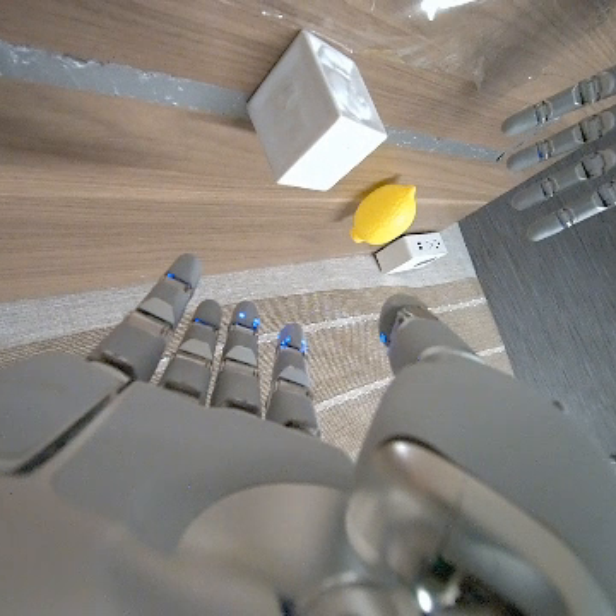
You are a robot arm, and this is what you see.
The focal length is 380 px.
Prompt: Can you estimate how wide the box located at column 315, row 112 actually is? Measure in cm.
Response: Roughly 6.9 centimeters.

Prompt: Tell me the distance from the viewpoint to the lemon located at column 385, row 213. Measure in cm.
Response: I'd estimate 43.2 centimeters.

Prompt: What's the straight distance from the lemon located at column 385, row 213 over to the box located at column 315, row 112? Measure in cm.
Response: Straight line: 25.1 centimeters.

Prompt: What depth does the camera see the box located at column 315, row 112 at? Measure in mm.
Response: It's roughly 206 millimeters from the lens.

